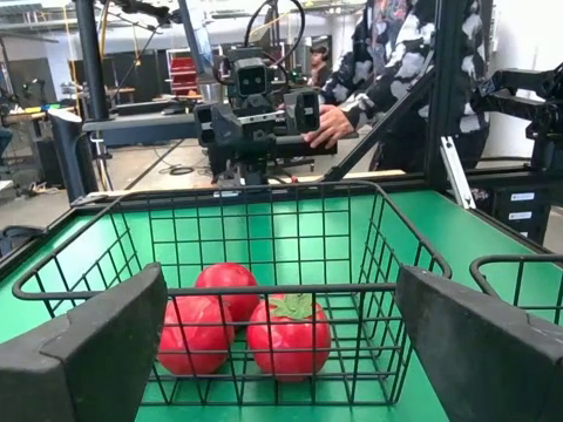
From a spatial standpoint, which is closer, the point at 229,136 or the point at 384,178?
the point at 229,136

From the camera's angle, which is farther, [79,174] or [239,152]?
[79,174]

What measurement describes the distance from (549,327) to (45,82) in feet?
16.885

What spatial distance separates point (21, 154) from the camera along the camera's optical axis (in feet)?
14.044

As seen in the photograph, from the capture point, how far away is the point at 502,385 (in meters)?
0.071

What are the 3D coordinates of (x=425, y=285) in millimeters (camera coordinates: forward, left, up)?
(94, -34, -18)

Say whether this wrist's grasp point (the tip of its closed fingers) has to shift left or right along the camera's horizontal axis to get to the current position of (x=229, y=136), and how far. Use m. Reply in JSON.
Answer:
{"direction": "left", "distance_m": 0.076}

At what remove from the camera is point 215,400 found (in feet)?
0.990

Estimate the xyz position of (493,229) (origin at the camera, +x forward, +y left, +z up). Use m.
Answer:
(0.598, -0.317, -0.028)

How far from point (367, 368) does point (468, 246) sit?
29.6 cm

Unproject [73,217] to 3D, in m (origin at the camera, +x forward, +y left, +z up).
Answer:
(0.720, 0.415, -0.013)

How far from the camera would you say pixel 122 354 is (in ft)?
0.244

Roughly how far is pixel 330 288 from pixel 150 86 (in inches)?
157.97

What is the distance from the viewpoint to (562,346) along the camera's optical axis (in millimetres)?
65

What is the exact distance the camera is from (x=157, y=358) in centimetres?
30.0

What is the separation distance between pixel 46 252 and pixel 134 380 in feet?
1.999

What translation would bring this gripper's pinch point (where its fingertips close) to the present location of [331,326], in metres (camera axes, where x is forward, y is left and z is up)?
(0.275, -0.048, -0.096)

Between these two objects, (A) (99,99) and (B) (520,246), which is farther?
(A) (99,99)

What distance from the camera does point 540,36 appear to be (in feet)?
10.523

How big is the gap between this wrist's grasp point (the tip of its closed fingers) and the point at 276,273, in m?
0.357

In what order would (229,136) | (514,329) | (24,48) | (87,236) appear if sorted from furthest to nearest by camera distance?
(24,48), (87,236), (229,136), (514,329)

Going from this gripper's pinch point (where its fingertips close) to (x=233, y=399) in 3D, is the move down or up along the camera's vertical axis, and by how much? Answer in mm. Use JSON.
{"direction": "down", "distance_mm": 133}

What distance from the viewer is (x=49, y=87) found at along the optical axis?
13.687 ft

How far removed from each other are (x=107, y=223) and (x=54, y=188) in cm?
401.7

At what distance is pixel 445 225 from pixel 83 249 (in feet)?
1.886

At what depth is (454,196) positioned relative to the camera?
722 millimetres

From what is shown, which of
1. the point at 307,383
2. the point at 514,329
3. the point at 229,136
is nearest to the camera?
the point at 514,329
